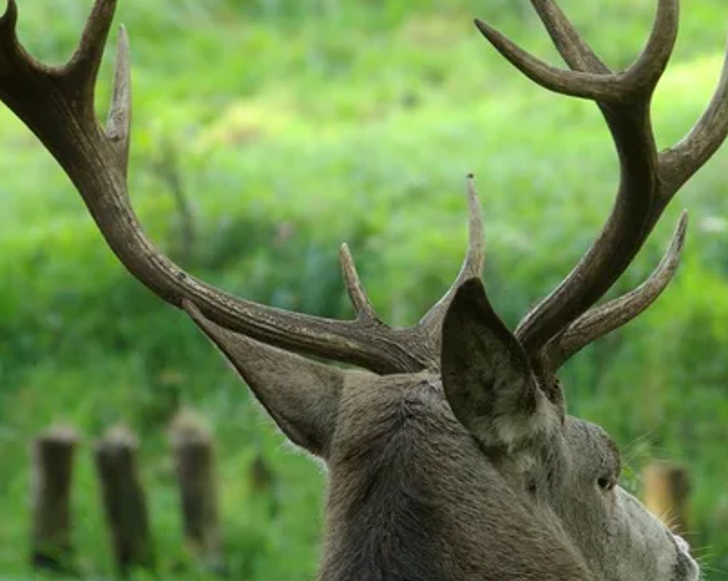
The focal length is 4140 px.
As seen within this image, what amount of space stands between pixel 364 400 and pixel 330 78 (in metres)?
23.5

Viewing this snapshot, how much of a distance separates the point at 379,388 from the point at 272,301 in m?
15.5

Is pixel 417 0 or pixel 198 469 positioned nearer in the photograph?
pixel 198 469

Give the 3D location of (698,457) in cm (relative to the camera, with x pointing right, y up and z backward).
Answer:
(158, -79, -1961)

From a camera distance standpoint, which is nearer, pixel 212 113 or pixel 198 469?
pixel 198 469

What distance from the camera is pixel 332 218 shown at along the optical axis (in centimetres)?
2437

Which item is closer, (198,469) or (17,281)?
(198,469)

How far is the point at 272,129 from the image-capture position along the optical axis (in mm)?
28775

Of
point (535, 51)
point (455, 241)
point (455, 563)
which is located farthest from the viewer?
point (535, 51)

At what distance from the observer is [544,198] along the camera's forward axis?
77.6ft

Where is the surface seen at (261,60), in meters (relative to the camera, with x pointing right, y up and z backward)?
(-0.78, 1.75, -31.53)

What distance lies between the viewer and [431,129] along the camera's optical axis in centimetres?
2752

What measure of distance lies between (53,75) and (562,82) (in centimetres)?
152

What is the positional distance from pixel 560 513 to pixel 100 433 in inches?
571

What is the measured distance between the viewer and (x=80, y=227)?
2552cm

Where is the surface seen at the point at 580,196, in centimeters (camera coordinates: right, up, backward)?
(123, 54, -2365)

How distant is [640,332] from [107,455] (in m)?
3.52

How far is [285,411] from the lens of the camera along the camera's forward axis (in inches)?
299

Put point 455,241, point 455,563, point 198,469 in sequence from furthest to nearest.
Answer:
point 455,241, point 198,469, point 455,563

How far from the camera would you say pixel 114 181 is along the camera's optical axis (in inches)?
327

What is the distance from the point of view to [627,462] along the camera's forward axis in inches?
366

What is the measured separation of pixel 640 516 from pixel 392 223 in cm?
1592

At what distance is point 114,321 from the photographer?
23562mm
